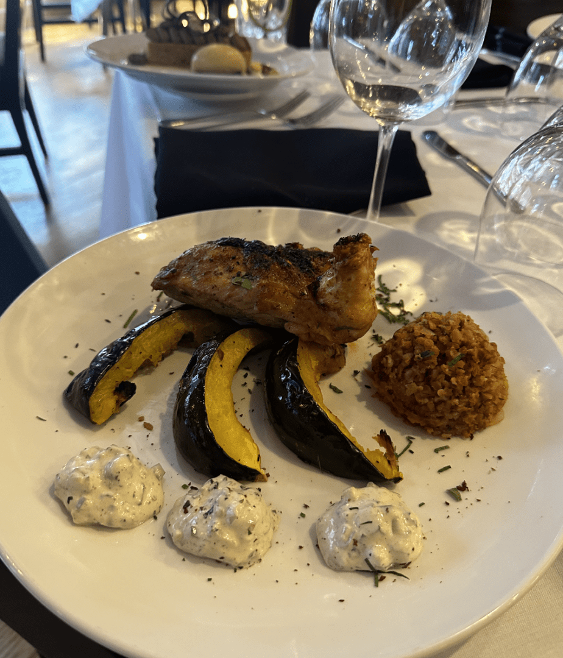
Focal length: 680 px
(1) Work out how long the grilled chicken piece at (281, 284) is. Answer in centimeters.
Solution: 13.1 centimeters
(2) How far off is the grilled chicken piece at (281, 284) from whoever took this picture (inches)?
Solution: 16.4 inches
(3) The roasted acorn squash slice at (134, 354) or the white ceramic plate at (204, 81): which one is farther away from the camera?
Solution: The white ceramic plate
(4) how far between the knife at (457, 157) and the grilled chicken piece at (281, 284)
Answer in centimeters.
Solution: 27.2 centimeters
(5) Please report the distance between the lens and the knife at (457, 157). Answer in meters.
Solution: 0.601 meters
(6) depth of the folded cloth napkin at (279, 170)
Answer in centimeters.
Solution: 55.1 centimeters
